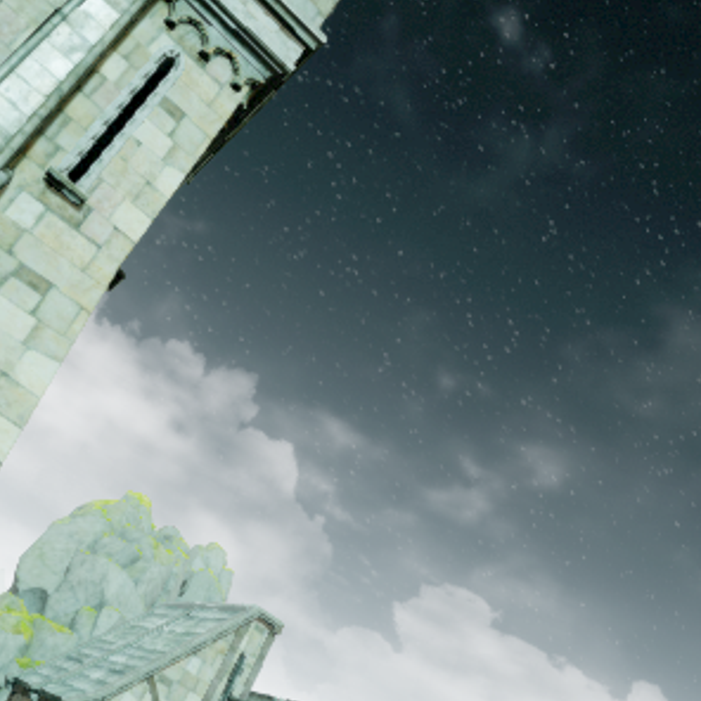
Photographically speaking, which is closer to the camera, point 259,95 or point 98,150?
point 259,95

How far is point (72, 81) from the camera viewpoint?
806cm

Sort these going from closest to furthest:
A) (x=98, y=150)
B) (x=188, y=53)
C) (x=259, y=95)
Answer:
(x=188, y=53) → (x=259, y=95) → (x=98, y=150)

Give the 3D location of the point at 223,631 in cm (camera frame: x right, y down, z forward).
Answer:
(-469, 1025, 2654)

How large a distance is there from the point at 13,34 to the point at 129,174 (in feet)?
6.13

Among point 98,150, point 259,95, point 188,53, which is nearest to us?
point 188,53

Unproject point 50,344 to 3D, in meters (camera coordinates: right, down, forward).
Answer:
(-3.06, -0.04, 7.43)

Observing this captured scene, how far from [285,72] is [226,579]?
5965 cm

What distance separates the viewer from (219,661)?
26.4 metres

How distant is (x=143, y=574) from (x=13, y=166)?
38.3m

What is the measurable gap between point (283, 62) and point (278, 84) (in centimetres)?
33

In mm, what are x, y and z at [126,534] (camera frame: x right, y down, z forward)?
(-13691, 11191, 44083)

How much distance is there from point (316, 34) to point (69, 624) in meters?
36.7

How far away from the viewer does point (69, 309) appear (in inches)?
302

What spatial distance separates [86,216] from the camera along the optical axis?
320 inches

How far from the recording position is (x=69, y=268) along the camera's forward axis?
7827mm

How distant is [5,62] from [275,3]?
3.90m

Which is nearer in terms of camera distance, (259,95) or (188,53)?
(188,53)

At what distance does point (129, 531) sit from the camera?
4423 cm

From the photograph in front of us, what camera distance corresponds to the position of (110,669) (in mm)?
26299

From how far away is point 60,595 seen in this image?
39380 mm

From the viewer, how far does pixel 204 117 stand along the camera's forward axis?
944 cm
